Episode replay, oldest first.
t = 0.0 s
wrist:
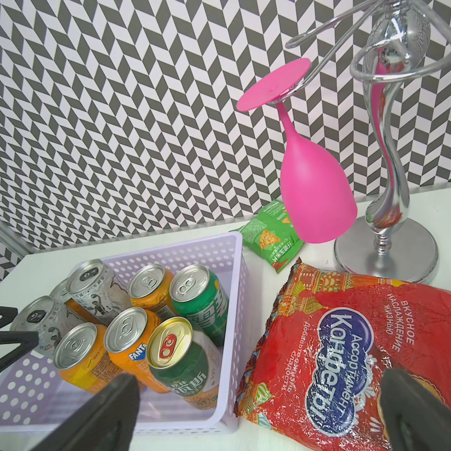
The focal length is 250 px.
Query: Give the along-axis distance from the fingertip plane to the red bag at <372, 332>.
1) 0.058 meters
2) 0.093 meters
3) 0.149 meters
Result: 3) 0.149 meters
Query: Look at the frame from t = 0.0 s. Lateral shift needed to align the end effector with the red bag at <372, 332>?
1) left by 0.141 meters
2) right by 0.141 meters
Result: 2) right by 0.141 meters
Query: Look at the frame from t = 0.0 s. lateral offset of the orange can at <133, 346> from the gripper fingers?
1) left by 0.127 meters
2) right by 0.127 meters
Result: 1) left by 0.127 meters
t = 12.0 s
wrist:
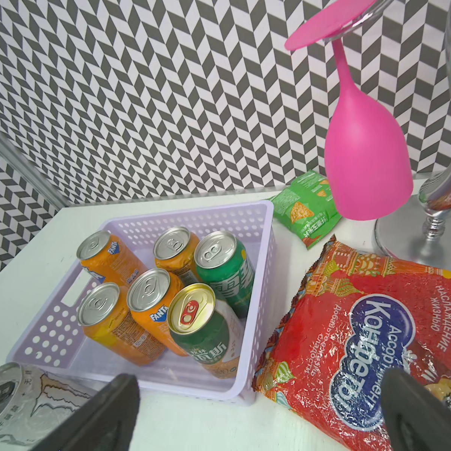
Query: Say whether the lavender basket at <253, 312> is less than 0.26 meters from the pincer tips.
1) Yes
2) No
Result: 1) Yes
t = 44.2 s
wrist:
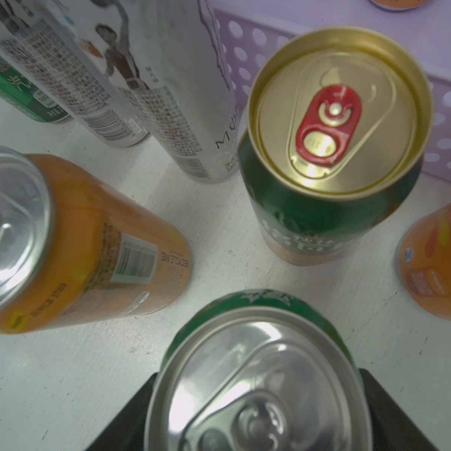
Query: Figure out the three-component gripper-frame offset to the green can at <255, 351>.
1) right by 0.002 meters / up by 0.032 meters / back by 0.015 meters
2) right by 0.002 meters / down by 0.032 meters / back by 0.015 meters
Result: 1) right by 0.002 meters / up by 0.032 meters / back by 0.015 meters
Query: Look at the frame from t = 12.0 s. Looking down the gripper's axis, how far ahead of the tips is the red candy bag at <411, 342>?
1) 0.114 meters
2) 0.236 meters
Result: 1) 0.114 meters
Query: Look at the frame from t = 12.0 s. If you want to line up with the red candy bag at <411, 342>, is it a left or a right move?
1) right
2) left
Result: 1) right
